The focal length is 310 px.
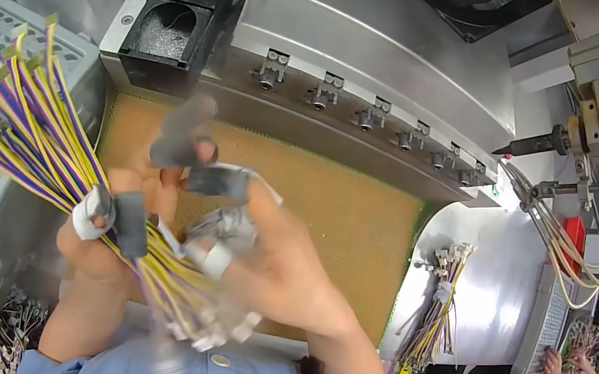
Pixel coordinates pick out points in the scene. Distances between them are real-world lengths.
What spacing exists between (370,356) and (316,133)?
0.264 meters

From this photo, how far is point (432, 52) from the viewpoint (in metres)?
0.331

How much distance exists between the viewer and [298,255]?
0.610 ft

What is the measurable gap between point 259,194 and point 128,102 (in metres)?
0.242

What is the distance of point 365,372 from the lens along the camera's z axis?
0.895 ft

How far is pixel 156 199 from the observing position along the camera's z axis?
0.190 metres

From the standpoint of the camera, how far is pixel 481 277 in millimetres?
604

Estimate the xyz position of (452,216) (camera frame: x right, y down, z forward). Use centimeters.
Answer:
(32.1, 5.2, 57.9)

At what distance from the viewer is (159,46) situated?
0.228 metres

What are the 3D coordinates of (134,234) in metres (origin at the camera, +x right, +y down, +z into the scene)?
(-0.085, 0.024, 0.141)

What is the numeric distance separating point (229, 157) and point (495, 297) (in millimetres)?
698

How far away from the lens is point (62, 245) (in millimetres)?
136

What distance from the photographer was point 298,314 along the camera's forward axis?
192mm

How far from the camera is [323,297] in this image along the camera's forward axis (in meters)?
0.197

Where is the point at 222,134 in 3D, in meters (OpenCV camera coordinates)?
(-0.091, -0.065, 0.358)
